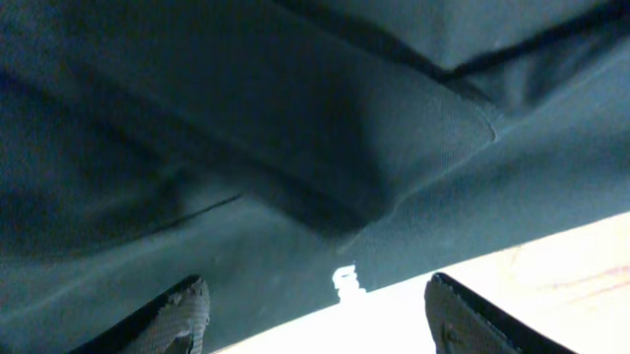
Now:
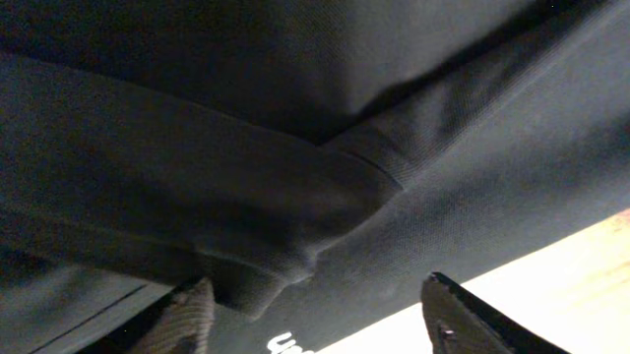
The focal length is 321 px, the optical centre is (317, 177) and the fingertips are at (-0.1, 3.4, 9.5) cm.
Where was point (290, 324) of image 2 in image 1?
[357, 260]
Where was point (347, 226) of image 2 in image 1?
[432, 172]
